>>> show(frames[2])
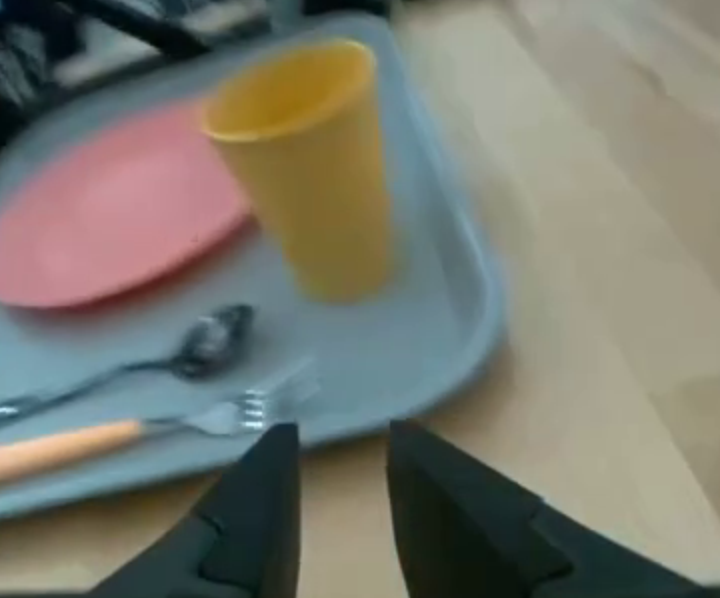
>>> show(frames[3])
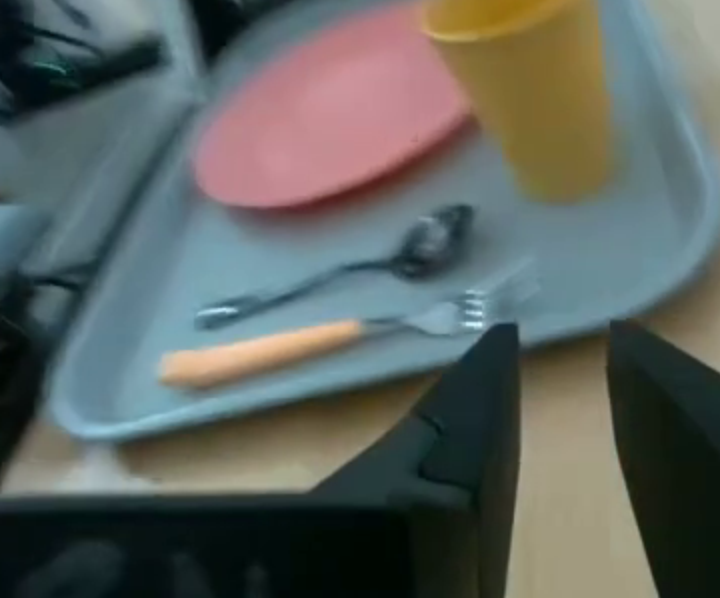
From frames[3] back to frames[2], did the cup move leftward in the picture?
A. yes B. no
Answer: A. yes
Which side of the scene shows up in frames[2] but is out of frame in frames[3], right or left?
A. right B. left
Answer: A. right
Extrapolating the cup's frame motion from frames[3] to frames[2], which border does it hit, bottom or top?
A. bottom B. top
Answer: A. bottom
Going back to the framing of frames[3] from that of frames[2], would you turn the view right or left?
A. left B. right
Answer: A. left
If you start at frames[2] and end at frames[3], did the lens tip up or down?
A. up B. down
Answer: B. down
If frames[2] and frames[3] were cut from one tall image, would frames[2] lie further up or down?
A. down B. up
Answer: B. up
